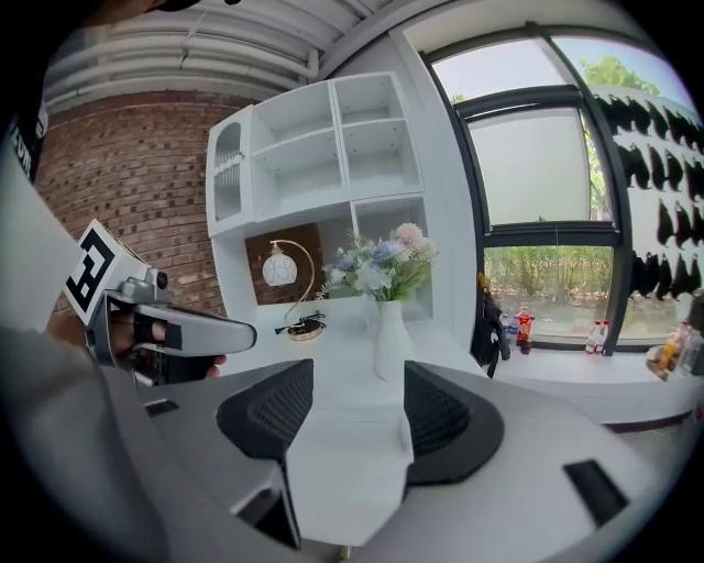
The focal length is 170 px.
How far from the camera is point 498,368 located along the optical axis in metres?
0.67

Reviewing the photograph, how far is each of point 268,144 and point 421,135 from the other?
81.8cm

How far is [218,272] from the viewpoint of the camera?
702 mm

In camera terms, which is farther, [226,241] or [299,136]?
[226,241]

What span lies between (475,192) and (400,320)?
948 mm

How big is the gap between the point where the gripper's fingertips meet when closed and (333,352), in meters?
0.47

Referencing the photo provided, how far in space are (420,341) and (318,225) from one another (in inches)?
49.85

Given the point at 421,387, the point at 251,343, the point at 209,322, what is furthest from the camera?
the point at 251,343

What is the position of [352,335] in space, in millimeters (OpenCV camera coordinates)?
(-5, 216, 627)

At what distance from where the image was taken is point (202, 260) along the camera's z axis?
81.7cm

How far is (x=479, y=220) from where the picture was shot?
0.80 m

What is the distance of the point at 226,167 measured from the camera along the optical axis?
59.0 centimetres

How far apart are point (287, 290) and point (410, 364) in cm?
128.8

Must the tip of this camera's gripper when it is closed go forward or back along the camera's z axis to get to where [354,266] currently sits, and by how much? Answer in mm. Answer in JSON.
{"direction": "forward", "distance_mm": 235}

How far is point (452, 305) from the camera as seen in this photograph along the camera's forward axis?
29.82 inches

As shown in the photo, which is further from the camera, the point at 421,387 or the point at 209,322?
the point at 209,322

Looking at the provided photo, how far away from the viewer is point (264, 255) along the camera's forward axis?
43.87 inches

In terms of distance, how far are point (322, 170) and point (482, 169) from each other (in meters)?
0.96

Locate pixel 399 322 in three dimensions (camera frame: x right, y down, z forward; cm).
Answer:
(10.1, 9.3, 35.0)

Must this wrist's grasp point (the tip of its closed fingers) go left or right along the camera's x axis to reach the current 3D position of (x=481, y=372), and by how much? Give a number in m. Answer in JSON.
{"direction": "right", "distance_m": 0.317}

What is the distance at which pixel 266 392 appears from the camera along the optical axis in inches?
2.11

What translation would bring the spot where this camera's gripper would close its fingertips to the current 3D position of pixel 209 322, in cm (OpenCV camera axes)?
(-10.9, -1.9, 0.0)

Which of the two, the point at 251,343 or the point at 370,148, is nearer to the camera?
the point at 251,343

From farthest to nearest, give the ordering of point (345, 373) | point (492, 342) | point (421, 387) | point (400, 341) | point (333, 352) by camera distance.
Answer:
point (492, 342), point (333, 352), point (345, 373), point (400, 341), point (421, 387)

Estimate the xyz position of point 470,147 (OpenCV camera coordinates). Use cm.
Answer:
(70.8, -80.8, 72.2)

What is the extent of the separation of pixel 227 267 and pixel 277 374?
3.098ft

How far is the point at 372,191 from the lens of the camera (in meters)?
0.57
